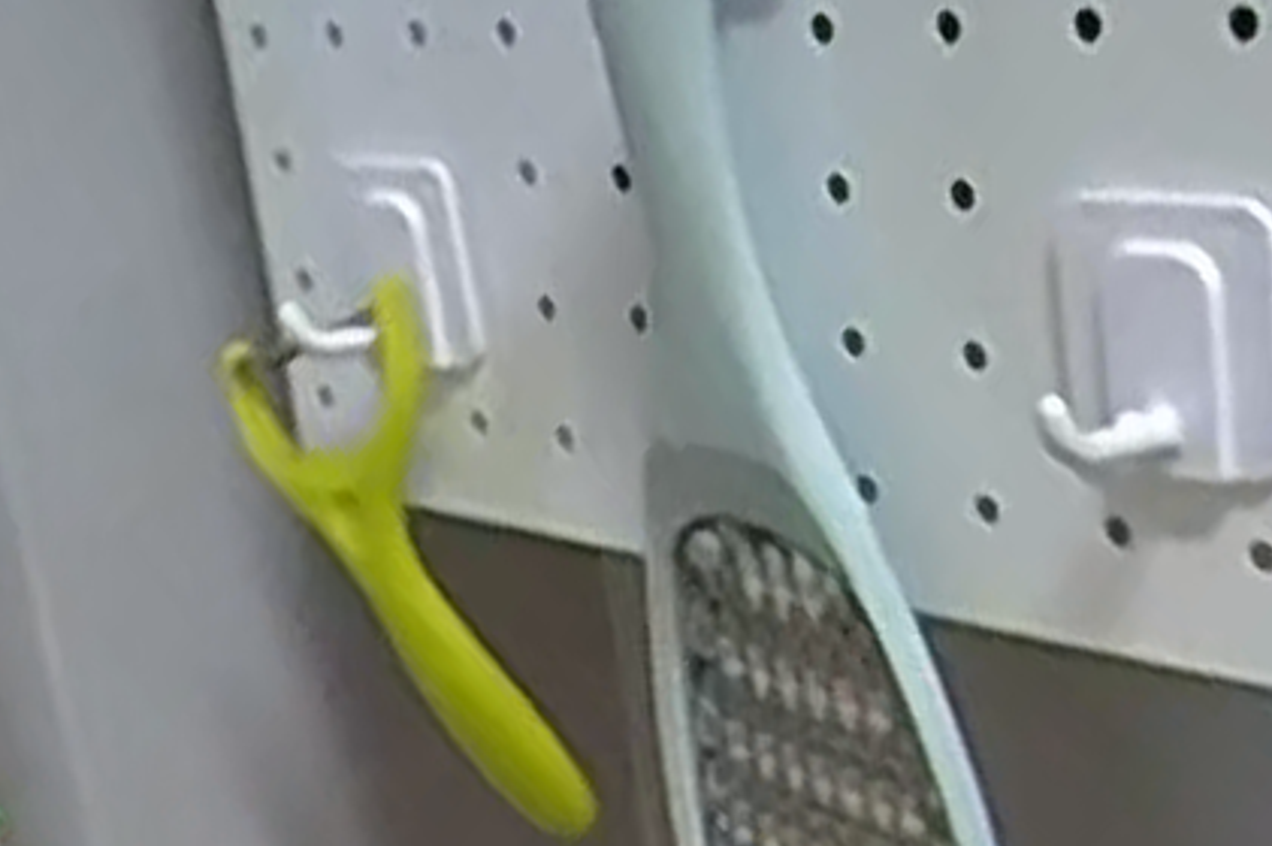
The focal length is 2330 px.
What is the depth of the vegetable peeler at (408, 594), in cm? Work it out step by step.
Edges: (374, 290), (575, 840)
True span ~ 14.1 cm
Span in the image = sqrt((575 - 374)**2 + (840 - 290)**2) = 586 px
Distance = focal length * true span / span in the image = 2330 * 14.1 / 586 = 56.1 cm
